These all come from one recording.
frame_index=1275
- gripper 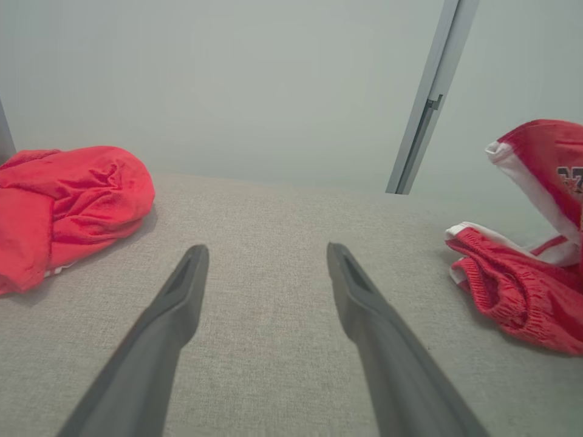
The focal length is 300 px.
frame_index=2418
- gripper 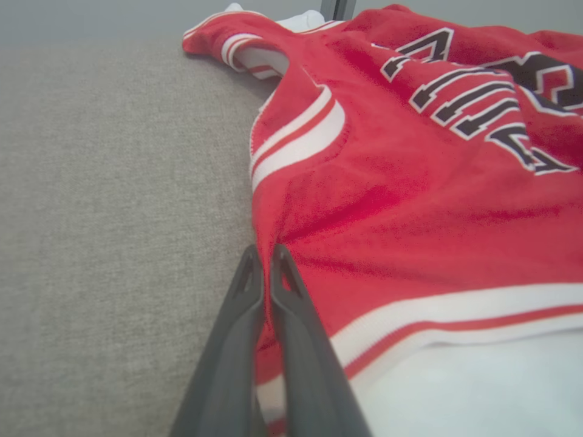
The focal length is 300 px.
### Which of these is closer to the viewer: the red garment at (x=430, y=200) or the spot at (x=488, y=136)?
The red garment at (x=430, y=200).

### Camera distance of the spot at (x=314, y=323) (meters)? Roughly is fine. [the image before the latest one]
About 0.23 m.

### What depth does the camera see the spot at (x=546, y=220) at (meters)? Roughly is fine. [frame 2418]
About 0.13 m.

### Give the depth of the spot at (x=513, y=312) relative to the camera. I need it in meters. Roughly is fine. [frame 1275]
About 0.24 m.

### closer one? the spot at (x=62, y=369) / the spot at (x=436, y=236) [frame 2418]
The spot at (x=62, y=369).

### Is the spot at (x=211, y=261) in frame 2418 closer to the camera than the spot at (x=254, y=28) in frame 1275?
Yes.

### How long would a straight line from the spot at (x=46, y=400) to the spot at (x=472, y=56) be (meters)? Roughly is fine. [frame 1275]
About 0.89 m.

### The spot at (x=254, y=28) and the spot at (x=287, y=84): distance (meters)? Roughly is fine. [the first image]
About 0.13 m.

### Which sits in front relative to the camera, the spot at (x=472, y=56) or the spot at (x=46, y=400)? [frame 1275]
The spot at (x=46, y=400).

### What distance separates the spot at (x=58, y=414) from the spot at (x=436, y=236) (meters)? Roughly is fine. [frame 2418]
About 0.14 m.

